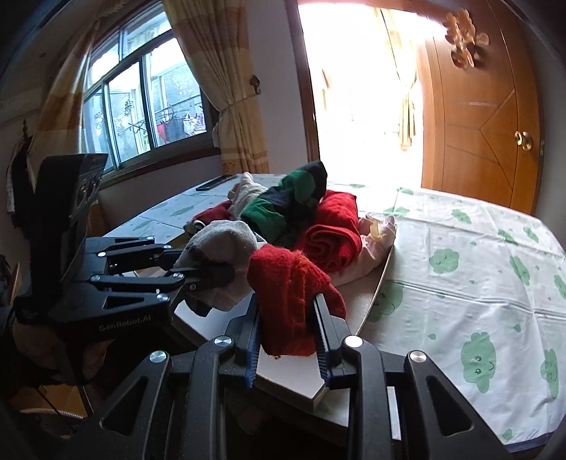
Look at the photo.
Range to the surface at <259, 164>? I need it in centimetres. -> 116.1 centimetres
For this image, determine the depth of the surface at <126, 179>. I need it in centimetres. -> 136.0 centimetres
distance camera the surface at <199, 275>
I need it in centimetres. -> 13.2 centimetres
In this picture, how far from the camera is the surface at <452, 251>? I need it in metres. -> 0.240 metres
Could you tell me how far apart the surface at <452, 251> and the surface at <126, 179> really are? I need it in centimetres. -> 197.2 centimetres
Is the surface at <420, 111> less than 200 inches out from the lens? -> yep
